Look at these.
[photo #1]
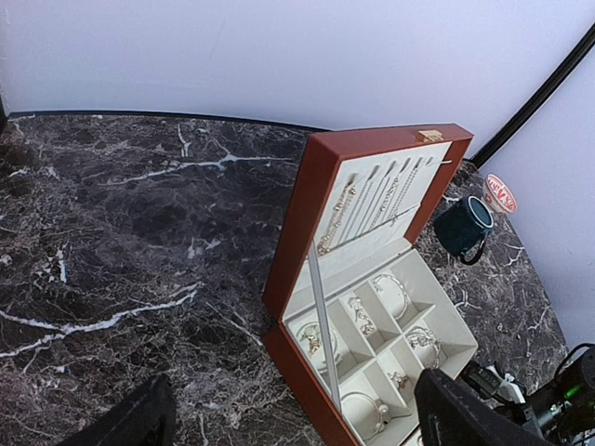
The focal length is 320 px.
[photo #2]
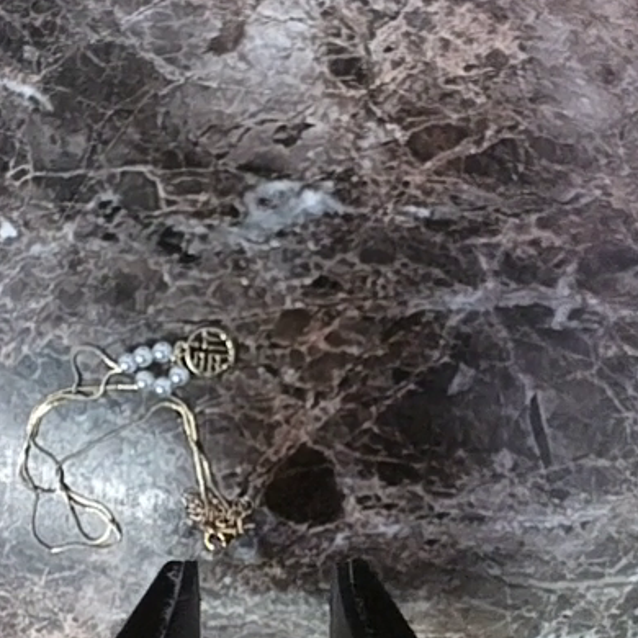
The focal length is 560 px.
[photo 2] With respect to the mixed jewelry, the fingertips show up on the right side of the frame.
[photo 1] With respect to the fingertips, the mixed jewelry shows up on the right side of the frame.
